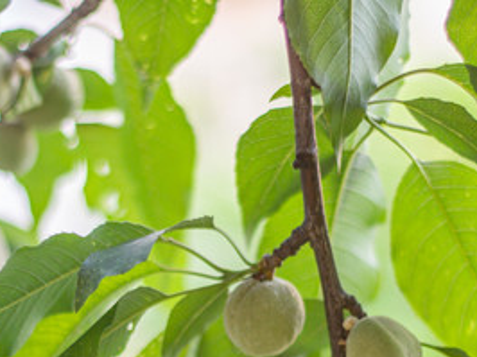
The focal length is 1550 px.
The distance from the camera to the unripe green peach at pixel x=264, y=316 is 49 centimetres.
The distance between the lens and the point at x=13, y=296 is 50 centimetres.
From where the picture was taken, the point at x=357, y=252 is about 58 centimetres away.
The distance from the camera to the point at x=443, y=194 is 54 centimetres.
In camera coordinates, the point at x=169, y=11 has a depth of 53 centimetres.
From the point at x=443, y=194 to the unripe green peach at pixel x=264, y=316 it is 9 centimetres.
